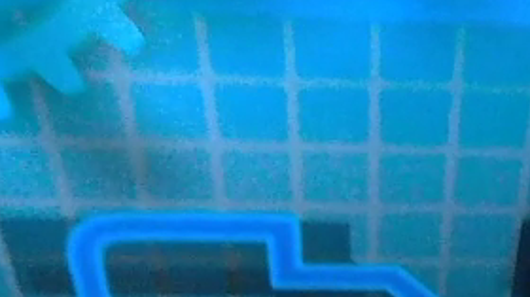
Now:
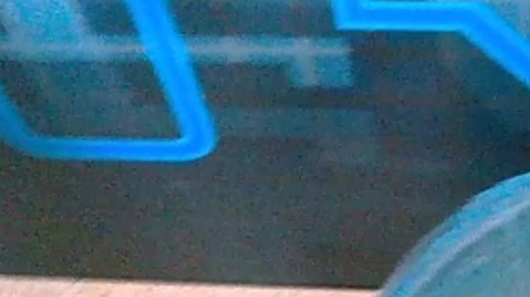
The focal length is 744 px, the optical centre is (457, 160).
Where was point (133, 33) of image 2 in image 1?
[69, 293]
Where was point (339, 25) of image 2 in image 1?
[274, 285]
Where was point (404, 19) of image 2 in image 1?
[332, 280]
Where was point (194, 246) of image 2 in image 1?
out of view
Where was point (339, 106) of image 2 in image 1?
out of view
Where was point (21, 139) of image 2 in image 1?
out of view
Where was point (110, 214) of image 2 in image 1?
out of view
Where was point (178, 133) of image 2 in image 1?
out of view
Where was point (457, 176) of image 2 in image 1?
out of view
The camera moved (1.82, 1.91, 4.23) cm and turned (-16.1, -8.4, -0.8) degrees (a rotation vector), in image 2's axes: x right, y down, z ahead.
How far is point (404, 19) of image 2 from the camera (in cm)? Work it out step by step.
In image 1: (332, 280)
Lens distortion: small
With the camera's turn undone = (332, 280) rotated by (16.1, 8.4, 0.8) degrees = (443, 68)
Shift in y = 68 − 19 = 49 px
Pixels from centre = 68 − 160 = -92 px
Depth = (focal length × move down − pixels from centre × move ahead) ÷ shift = (744 × 1.91 − (-92) × 4.23) ÷ 49 = (1421.04 − (-389.16)) ÷ 49 = 1810.2 ÷ 49 = 36.9 cm
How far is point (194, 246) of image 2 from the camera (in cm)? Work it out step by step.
In image 1: out of view, so can't triangulate
Estimated depth ≈ 52.2 cm
